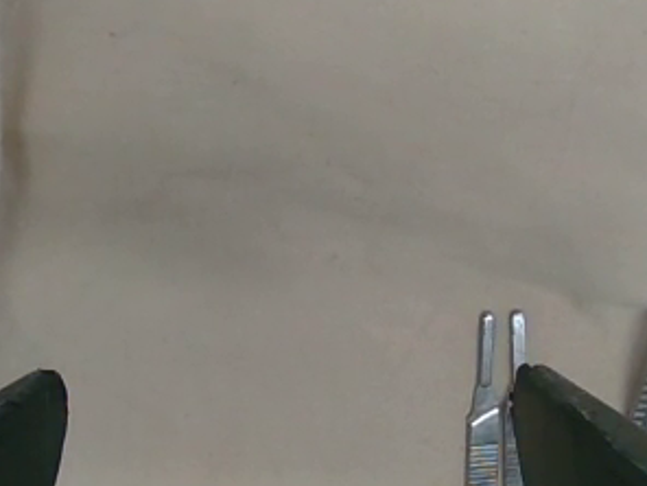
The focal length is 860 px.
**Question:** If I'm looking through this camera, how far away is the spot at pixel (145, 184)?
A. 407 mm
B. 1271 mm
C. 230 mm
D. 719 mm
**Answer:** C. 230 mm

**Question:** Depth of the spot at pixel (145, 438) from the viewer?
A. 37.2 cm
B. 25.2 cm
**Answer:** B. 25.2 cm

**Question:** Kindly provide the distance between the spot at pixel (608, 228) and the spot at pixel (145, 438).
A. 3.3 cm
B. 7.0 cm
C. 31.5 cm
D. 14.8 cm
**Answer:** D. 14.8 cm

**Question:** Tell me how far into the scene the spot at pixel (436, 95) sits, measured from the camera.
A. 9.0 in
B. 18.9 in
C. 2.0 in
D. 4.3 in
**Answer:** A. 9.0 in

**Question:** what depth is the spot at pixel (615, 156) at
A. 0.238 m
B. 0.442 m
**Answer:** A. 0.238 m

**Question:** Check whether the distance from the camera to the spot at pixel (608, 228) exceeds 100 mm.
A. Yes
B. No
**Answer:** A. Yes

